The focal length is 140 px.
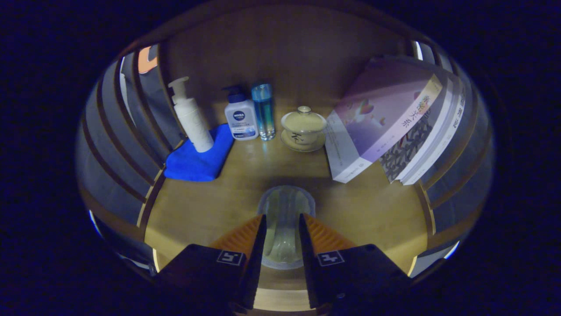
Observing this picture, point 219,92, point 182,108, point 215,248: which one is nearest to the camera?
point 215,248

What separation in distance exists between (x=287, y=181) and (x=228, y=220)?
11.3 cm

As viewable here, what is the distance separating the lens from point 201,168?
0.720 feet

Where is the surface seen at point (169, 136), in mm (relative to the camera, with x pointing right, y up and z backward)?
(-267, 61, -242)

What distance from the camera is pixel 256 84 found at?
0.673ft

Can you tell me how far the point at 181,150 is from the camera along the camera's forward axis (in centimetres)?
24.6

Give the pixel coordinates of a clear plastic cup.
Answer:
[285,206]

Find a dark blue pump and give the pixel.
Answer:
(236, 95)

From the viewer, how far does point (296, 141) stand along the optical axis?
24.7 centimetres

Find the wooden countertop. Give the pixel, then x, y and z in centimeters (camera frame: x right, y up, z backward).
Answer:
(372, 210), at (13.0, -8.7, -16.5)

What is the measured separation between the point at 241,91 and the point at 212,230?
26.4cm

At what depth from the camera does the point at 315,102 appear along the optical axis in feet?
0.851

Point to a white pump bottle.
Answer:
[191,115]

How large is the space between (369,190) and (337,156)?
0.274ft

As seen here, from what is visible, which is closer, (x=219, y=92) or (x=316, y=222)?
(x=316, y=222)

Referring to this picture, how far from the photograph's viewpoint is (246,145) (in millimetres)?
282

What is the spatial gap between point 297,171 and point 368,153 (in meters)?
0.117

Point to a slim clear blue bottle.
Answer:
(263, 110)

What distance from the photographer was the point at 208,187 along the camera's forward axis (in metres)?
0.211

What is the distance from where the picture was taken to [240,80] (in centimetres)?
22.4

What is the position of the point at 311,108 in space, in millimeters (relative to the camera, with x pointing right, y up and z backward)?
(56, 121, -270)

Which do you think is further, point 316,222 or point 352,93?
point 352,93
